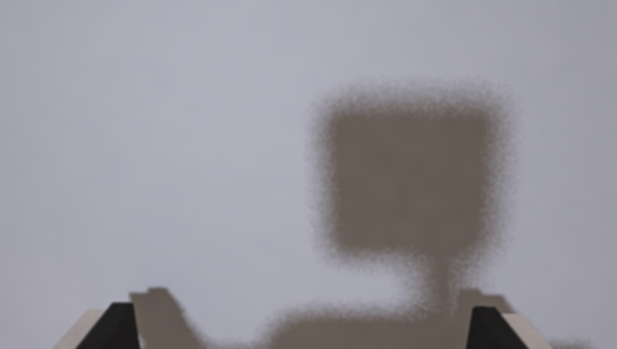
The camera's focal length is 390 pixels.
**Question:** Any idea how far the surface at (103, 170) is from the surface at (117, 178)?
**Answer:** approx. 0.4 cm

**Question:** Camera distance of the surface at (588, 91)?
**Answer:** approx. 10.2 cm

**Question:** Please report the distance between the lens and the surface at (117, 178).
**Answer:** approx. 10.2 cm

